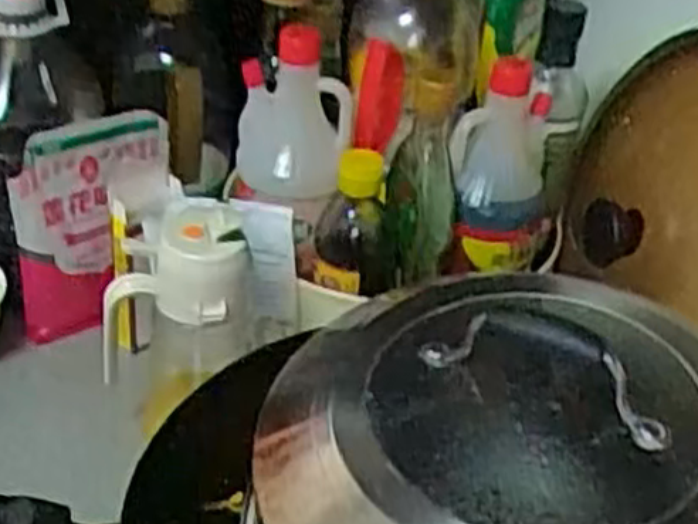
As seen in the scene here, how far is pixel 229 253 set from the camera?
2.194 feet

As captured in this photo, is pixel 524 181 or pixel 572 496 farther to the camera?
pixel 524 181

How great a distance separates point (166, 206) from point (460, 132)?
226 millimetres

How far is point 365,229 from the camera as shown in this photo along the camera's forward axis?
2.488 ft

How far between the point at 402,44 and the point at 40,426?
397 millimetres

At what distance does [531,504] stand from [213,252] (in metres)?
0.316

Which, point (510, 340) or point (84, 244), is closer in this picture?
point (510, 340)

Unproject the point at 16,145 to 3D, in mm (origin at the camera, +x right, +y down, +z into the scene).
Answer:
(-248, -87, 785)

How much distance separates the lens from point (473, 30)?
0.803 m

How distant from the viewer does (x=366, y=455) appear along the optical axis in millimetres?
458

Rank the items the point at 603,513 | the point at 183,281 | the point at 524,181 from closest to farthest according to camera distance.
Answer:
the point at 603,513 < the point at 183,281 < the point at 524,181

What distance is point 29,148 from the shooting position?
30.59 inches

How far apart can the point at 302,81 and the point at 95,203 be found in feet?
0.664

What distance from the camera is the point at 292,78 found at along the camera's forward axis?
0.749 meters

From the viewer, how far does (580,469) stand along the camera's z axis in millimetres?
431

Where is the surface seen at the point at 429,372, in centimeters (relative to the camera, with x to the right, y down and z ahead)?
(3.7, 5.1, 48.6)

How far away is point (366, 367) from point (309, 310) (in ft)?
0.909

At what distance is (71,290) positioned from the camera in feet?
2.727

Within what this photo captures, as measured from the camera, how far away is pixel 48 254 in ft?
2.684

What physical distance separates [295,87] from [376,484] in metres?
0.383

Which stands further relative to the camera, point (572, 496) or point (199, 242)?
point (199, 242)

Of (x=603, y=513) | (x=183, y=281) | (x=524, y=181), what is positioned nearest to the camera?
(x=603, y=513)

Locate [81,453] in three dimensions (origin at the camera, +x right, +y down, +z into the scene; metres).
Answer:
(-0.202, 0.145, 0.794)
